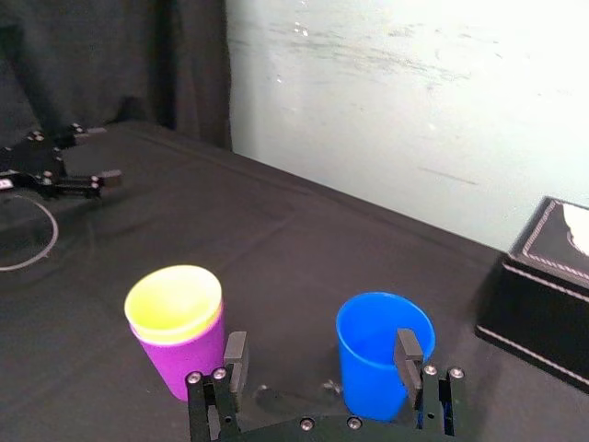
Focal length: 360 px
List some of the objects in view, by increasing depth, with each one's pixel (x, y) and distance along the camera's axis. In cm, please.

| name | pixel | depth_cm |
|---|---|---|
| purple plastic cup | [203, 353] | 24.8 |
| blue plastic cup | [367, 325] | 27.9 |
| yellow plastic cup | [177, 304] | 27.9 |
| black leather box | [536, 307] | 28.2 |

